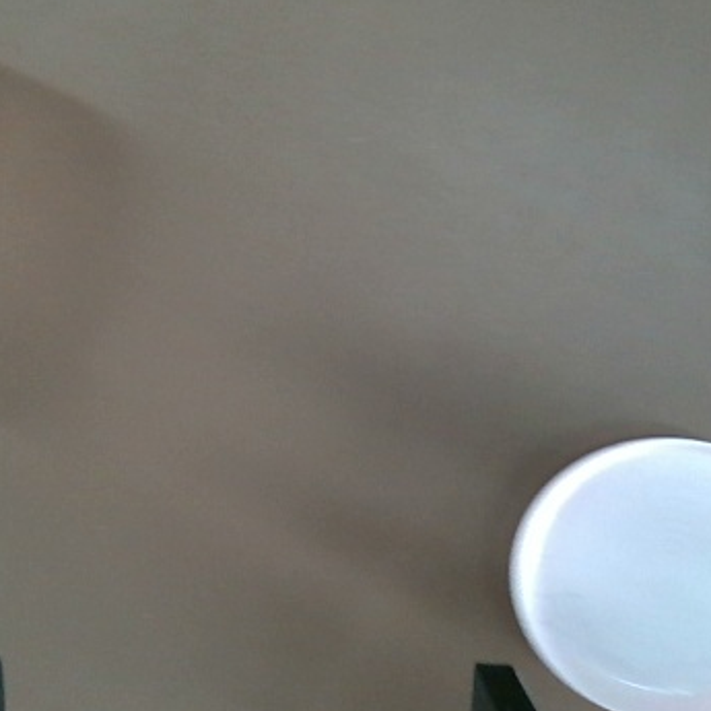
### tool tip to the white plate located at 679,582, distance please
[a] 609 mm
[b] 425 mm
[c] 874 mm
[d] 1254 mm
b

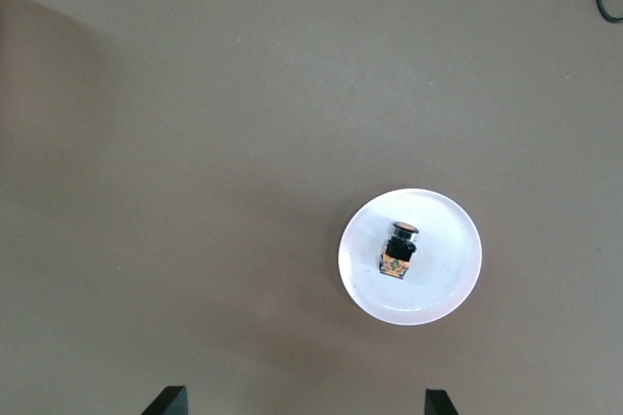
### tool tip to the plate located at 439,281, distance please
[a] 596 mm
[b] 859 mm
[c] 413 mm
c

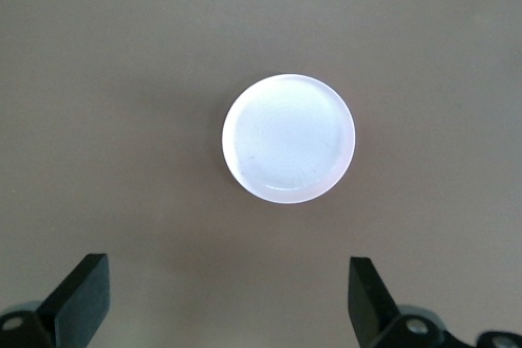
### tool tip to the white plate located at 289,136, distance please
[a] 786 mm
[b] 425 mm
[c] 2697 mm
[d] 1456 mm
b

